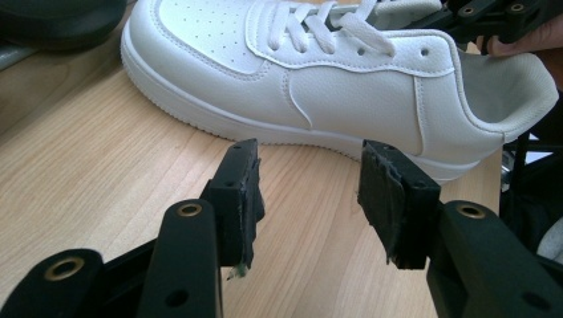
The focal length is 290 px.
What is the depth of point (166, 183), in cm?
17.7
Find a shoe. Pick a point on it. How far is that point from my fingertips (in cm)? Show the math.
Where the fingertips would meet: pixel (307, 175), depth ≈ 11.2 cm
Shoe: pixel (278, 72), depth ≈ 16.4 cm
Ahead = object depth - fingertip depth = 16.4 - 11.2 = 5.2 cm
Right of the fingertips ≈ -1.2 cm
Down from the fingertips ≈ -5.6 cm
Distance = √(ahead² + right² + down²) = √(5.2² + (-1.2)² + (-5.6)²) = 7.7 cm
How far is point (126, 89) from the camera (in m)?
0.199
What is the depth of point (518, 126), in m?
0.178
